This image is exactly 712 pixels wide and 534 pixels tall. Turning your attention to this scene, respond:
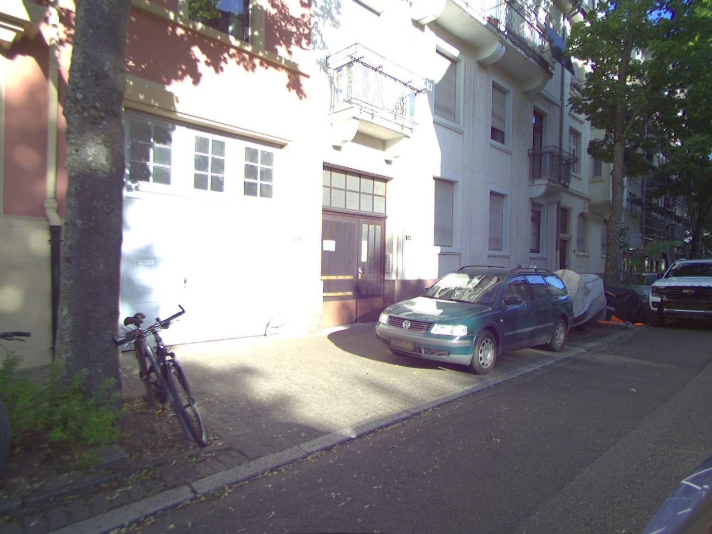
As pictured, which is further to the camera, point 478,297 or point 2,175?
point 478,297

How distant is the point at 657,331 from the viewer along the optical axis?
35.3 ft

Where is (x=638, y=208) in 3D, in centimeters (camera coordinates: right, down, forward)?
(1684, -337, 2691)

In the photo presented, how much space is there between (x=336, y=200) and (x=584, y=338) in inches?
233

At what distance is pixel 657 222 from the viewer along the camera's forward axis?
27.2 m

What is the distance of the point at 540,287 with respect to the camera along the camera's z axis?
27.4 feet

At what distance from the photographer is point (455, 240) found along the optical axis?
12.8m

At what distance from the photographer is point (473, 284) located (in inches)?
327

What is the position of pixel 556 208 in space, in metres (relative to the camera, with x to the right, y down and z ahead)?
(7.84, -2.20, 17.56)

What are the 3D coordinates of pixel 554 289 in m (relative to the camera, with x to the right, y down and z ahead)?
(3.73, 0.41, 8.45)

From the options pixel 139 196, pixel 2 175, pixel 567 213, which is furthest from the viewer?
pixel 567 213

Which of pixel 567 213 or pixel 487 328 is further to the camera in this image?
pixel 567 213

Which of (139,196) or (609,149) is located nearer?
(139,196)

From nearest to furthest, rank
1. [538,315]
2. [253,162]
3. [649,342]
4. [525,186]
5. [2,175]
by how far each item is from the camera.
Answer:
[2,175] → [538,315] → [253,162] → [649,342] → [525,186]

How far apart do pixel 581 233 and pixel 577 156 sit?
4.78 m

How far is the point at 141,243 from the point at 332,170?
167 inches

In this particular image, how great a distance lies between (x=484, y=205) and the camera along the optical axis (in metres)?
13.5

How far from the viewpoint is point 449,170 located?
40.0ft

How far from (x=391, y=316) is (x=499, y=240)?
932cm

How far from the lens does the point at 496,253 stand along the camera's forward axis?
46.7ft

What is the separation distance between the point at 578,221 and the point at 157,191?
17.9m

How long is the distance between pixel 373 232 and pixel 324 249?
1.73 metres

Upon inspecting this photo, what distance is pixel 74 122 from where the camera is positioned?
10.9 feet
